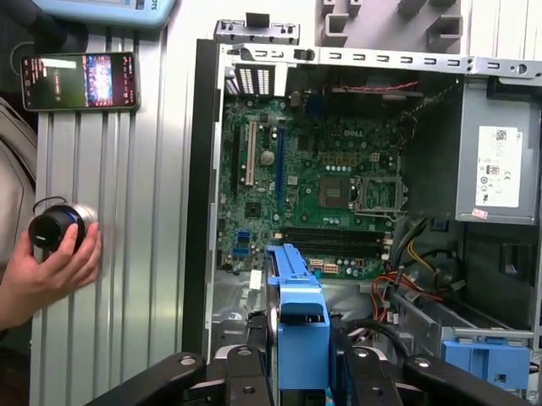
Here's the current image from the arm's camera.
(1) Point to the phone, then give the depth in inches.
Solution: (x=80, y=82), 18.4 inches
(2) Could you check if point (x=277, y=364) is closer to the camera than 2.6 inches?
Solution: No.
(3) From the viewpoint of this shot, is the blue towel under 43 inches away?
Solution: Not in frame.
